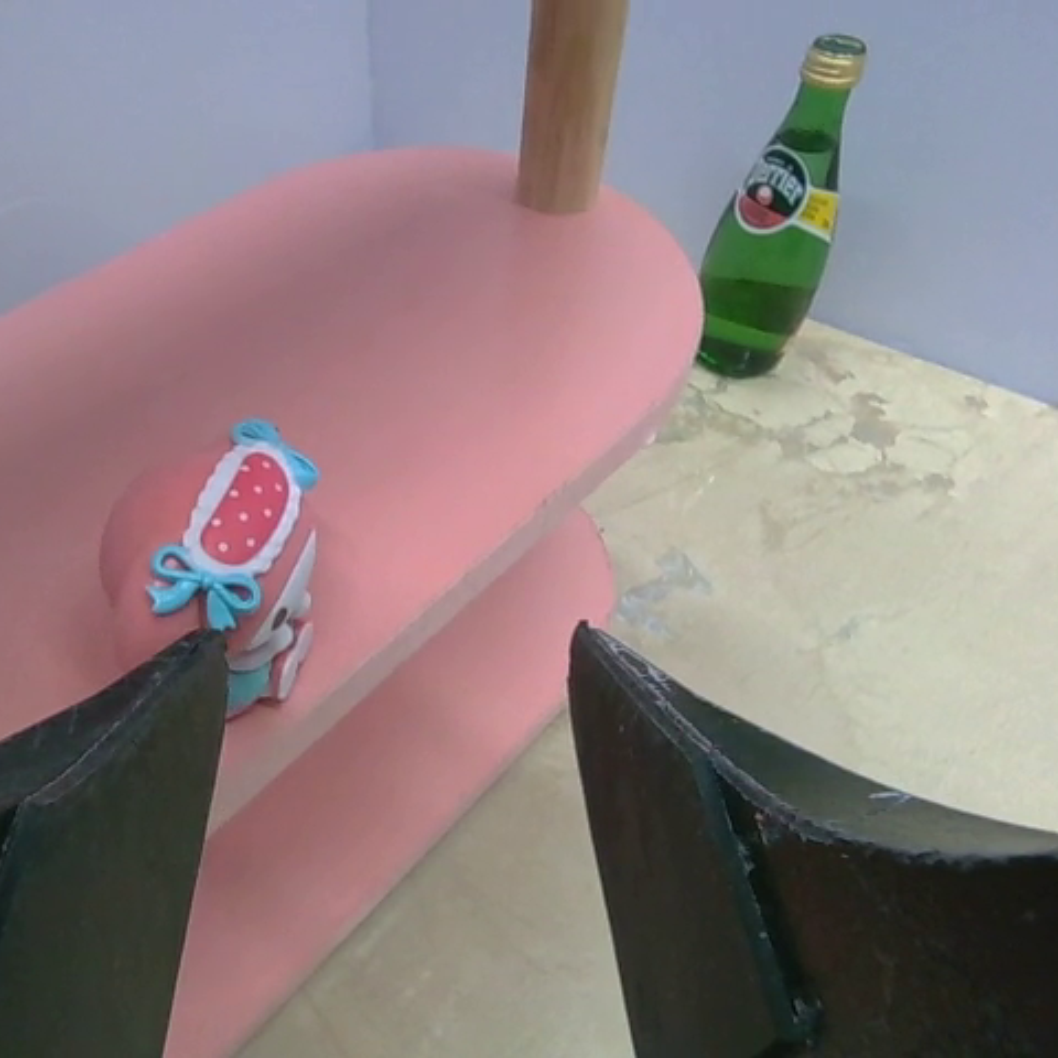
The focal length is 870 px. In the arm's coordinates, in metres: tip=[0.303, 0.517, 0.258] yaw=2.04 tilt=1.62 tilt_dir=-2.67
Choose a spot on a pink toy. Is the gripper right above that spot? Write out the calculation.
Pink toy: pixel (210, 538)
Spot straight below the gripper: (422, 1014)
Error right in the picture ~ -0.033 m
Error up in the picture ~ 0.023 m
Picture right, in the arm's axes = (cos(yaw), sin(yaw)) = (cos(2.04), sin(2.04)) = (-0.452, 0.892)
Picture up, in the arm's axes = (-sin(yaw), cos(yaw)) = (-0.892, -0.452)
Move = error right * picture right + error up * picture up = -0.033 * (-0.452, 0.892) + 0.023 * (-0.892, -0.452) = (-0.006, -0.040) m
Target = tip + move = (0.303, 0.517) + (-0.006, -0.040) = (0.297, 0.477) m
Length of the move = sqrt((-0.006)**2 + (-0.040)**2) = 0.040 m
Lined up (within 0.02 m)? 0.040 >= 0.02, so no
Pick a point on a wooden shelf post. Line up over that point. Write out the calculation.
Wooden shelf post: pixel (576, 34)
Spot straight below the gripper: (422, 1014)
Error right in the picture ~ 0.057 m
Error up in the picture ~ 0.209 m
Picture right, in the arm's axes = (cos(yaw), sin(yaw)) = (cos(2.04), sin(2.04)) = (-0.452, 0.892)
Picture up, in the arm's axes = (-sin(yaw), cos(yaw)) = (-0.892, -0.452)
Move = error right * picture right + error up * picture up = 0.057 * (-0.452, 0.892) + 0.209 * (-0.892, -0.452) = (-0.212, -0.044) m
Target = tip + move = (0.303, 0.517) + (-0.212, -0.044) = (0.091, 0.473) m
Length of the move = sqrt((-0.212)**2 + (-0.044)**2) = 0.217 m
Lined up before the move (within 0.02 m)? 0.217 >= 0.02, so no
